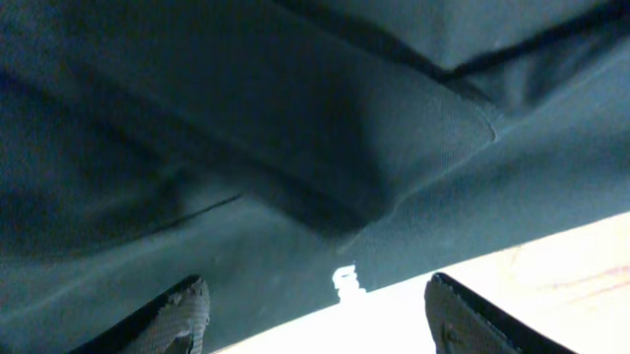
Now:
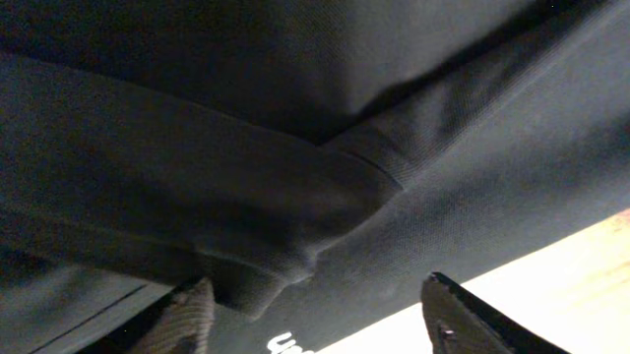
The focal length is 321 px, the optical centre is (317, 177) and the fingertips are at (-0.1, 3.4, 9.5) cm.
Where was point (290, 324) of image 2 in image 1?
[357, 260]
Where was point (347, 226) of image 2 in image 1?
[432, 172]
